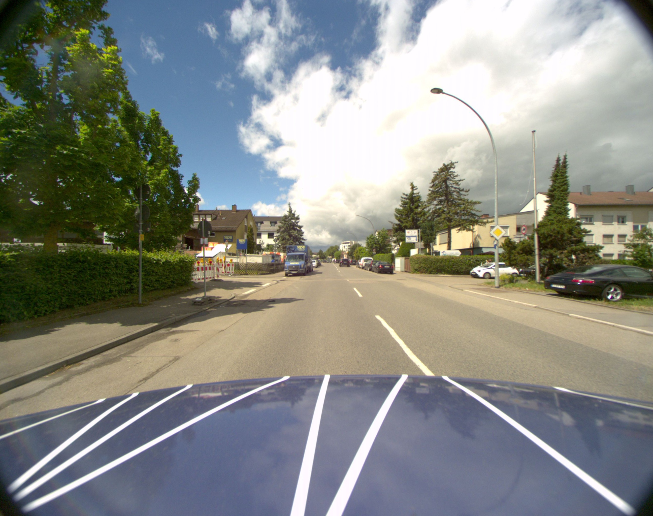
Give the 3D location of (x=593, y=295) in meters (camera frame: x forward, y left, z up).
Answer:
(8.01, -9.27, -1.21)

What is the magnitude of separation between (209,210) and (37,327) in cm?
4425

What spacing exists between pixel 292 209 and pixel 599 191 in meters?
51.2

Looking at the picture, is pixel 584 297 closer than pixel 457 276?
Yes

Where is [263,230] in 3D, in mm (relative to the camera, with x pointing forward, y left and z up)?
(54740, 15346, 7209)

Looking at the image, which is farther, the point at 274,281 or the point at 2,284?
the point at 274,281

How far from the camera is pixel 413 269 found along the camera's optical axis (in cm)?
2365

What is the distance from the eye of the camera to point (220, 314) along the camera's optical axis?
7.25m

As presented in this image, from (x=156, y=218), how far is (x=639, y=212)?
55642 millimetres

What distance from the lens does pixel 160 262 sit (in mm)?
9060

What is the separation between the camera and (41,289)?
17.6 ft

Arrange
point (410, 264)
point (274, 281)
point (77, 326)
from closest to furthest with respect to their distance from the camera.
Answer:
point (77, 326) → point (274, 281) → point (410, 264)

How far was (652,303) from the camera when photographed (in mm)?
7172

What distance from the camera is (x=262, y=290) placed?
1272cm

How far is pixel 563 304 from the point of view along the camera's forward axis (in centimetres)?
826

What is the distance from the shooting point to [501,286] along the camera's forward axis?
12.2 metres

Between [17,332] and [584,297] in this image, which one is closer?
[17,332]

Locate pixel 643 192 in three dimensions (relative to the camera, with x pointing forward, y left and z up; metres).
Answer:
(36.21, -49.83, 10.74)

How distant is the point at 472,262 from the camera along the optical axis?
22.5m

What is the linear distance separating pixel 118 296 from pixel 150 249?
4413 mm

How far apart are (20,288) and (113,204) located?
8.28ft

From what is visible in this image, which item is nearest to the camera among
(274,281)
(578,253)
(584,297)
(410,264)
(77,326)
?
(77,326)

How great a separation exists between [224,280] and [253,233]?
2472 centimetres
